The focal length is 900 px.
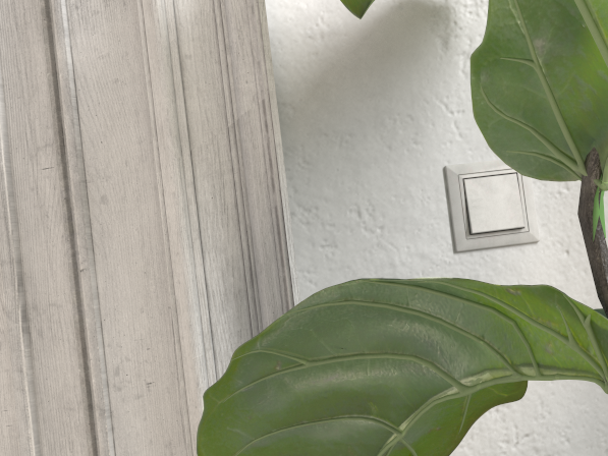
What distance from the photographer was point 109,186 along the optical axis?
2.75ft

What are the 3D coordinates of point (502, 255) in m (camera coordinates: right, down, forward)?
(0.18, 0.03, 0.82)

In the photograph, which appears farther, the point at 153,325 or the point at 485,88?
the point at 153,325

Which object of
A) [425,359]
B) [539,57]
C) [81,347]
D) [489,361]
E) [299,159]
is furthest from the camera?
[81,347]

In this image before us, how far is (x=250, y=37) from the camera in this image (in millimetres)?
786

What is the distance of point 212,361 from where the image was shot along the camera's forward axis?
2.60 ft

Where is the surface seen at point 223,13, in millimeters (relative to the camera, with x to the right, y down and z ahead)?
(-71, -190, 804)

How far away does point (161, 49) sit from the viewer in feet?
2.62

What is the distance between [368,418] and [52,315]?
1.27 ft

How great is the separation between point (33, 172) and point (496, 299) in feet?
1.77

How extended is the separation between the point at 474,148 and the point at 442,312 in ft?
1.04

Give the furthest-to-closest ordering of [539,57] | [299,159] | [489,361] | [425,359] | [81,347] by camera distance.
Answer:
[81,347] > [299,159] > [425,359] > [489,361] > [539,57]

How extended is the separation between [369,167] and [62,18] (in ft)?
1.02

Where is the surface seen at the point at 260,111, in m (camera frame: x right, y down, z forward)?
(-0.04, -0.10, 0.78)

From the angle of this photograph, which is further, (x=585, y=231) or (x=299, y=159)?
(x=299, y=159)

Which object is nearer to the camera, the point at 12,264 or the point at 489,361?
the point at 489,361

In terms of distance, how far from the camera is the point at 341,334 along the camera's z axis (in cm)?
60

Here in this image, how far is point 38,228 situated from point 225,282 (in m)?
0.21

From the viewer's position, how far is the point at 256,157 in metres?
0.78

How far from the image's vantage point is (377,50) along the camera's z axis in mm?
824

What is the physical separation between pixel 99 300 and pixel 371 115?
30cm

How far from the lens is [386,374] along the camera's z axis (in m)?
0.60

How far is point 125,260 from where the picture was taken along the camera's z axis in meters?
0.83
